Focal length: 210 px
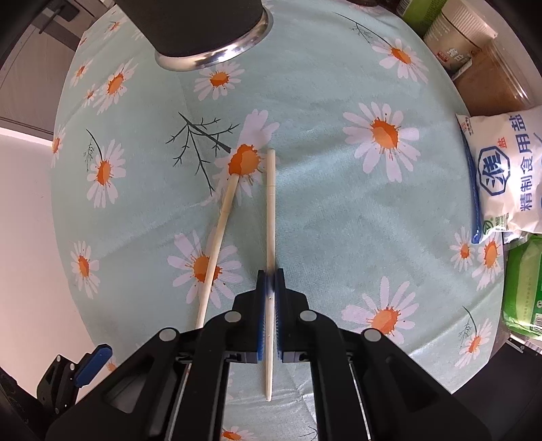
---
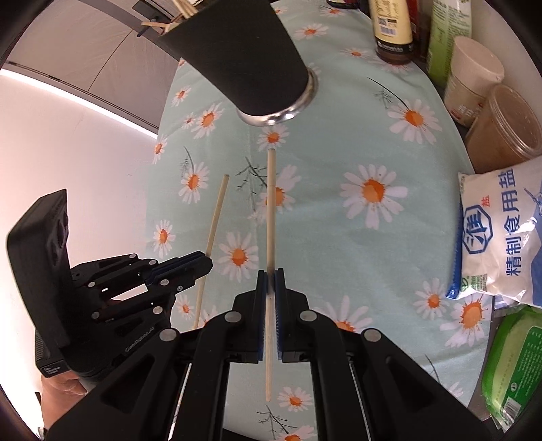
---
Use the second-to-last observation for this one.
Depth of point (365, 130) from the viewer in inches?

Roughly 4.7 inches.

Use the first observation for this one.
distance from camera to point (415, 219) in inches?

Roughly 4.7 inches.

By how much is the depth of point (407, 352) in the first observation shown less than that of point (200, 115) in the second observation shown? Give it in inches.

7.3 inches.

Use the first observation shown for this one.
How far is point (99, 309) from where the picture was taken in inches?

Roughly 5.8 inches.

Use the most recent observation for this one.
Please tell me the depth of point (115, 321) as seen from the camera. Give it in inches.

Roughly 3.9 inches.

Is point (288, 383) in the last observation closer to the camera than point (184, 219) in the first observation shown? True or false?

False.

